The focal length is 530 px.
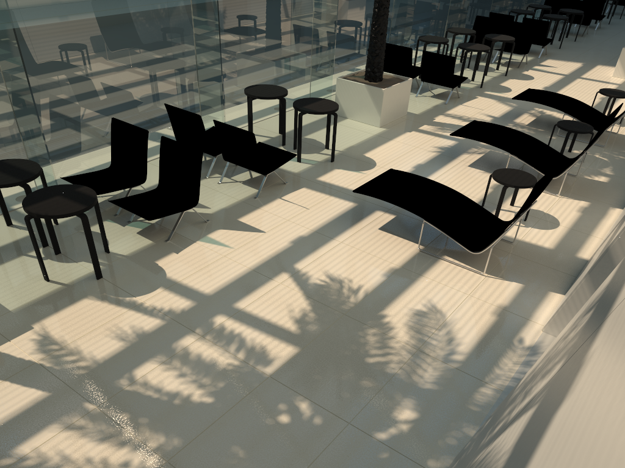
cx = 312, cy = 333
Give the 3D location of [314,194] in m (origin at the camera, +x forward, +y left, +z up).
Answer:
(7.29, -0.02, 1.90)

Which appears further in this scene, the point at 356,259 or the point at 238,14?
the point at 238,14

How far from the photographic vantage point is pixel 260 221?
664cm

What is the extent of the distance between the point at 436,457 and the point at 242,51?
7.31 metres

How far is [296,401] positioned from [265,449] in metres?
0.54

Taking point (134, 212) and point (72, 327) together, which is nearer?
point (72, 327)

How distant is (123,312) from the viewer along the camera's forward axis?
5.12 metres

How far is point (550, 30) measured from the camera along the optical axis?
57.6 ft

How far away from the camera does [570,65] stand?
13.8 m

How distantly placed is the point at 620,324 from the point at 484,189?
6835 millimetres

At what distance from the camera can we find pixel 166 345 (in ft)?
15.7

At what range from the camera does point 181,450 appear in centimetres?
391

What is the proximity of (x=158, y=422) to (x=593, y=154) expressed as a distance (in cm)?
851

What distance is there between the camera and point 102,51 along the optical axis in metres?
6.63

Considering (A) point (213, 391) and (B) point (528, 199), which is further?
(B) point (528, 199)

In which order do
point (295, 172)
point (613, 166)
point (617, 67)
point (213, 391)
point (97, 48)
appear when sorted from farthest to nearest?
point (617, 67), point (613, 166), point (295, 172), point (97, 48), point (213, 391)

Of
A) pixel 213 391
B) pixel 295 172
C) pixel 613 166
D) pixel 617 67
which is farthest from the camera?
pixel 617 67

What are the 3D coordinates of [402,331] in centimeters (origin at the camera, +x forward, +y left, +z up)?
(510, -86, 2)

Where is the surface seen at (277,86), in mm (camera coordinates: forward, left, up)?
(8471, 559, 3923)

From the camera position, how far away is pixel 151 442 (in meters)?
3.96

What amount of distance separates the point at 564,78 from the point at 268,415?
1261 cm

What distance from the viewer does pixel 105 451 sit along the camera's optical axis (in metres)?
3.87

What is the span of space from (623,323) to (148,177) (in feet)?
23.6
